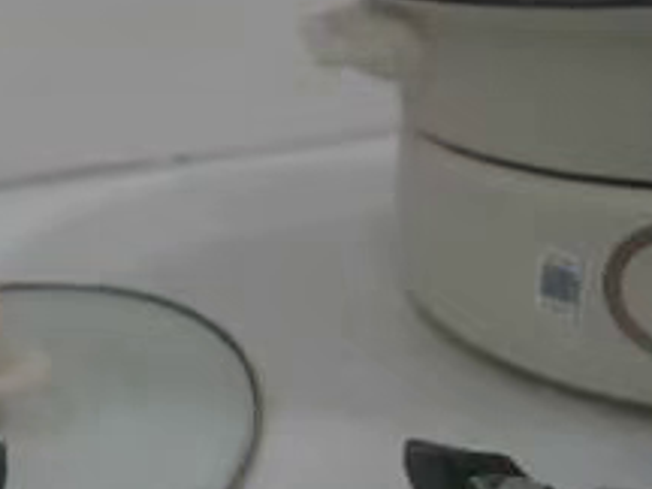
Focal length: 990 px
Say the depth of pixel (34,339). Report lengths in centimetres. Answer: 46.7 centimetres.
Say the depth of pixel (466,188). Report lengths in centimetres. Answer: 39.0 centimetres.
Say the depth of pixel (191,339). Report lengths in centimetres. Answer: 45.8 centimetres.
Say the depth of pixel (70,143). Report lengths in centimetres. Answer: 70.8 centimetres.
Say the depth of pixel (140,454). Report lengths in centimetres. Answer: 37.2 centimetres.
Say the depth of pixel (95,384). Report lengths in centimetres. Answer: 42.3 centimetres.
